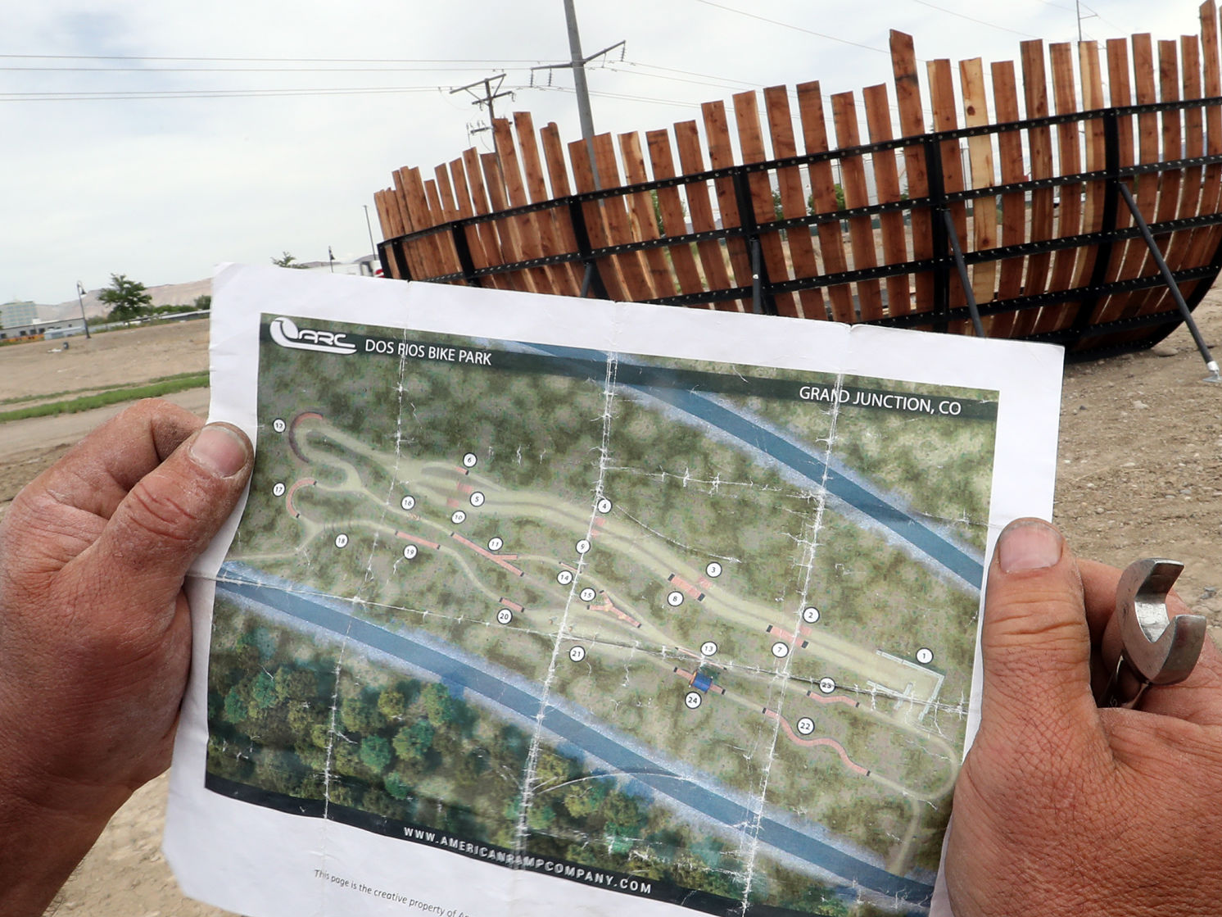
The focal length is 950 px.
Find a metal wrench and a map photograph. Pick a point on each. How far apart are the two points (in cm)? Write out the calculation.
Metal wrench: pixel (1150, 636), depth ≈ 27.4 cm
Map photograph: pixel (608, 616), depth ≈ 31.9 cm
Gap across the image ≈ 16.1 cm
Depth gap = 31.9 - 27.4 = 4.5 cm
Straight-line distance = √(gap across the image² + depth gap²) = √(16.1² + 4.5²) = 16.7 cm
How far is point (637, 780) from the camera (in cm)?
30.8
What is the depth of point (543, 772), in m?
0.314
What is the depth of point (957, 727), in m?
0.297
